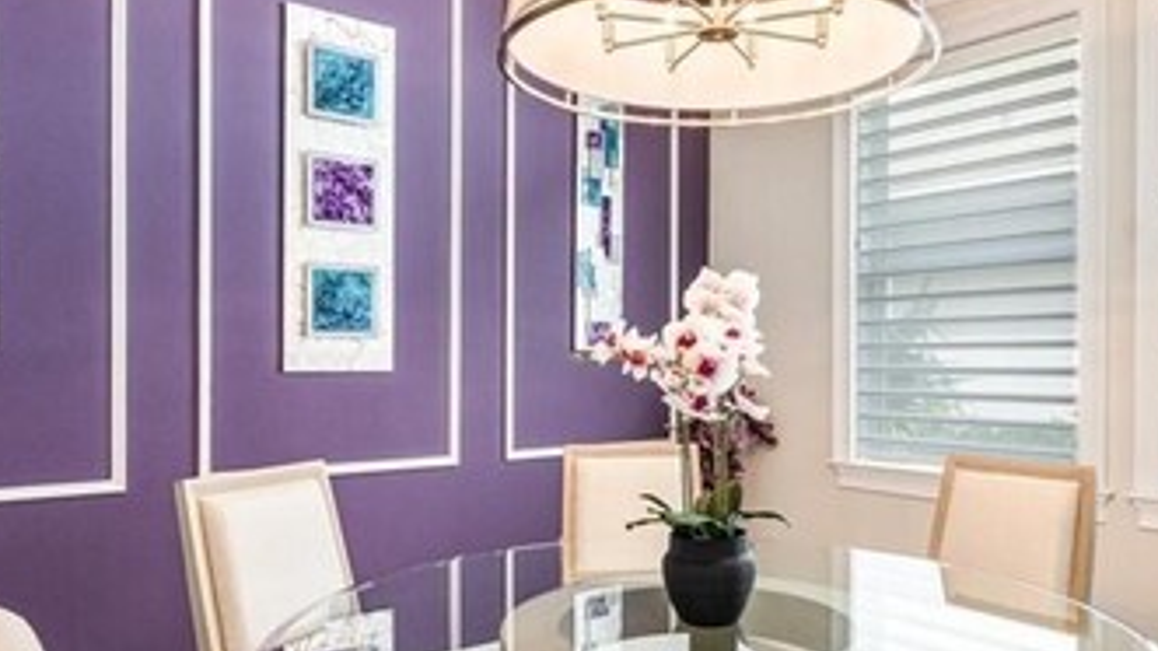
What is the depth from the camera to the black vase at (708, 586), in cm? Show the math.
Edge pixels: (707, 533), (707, 630)
Real size across the line of sight ≈ 16.9 cm
Size in pixels = 630 - 533 = 97 px
Focal length ≈ 1000 px
Distance = focal length * real size / size in pixels = 1000 * 16.9 / 97 = 174.2 cm
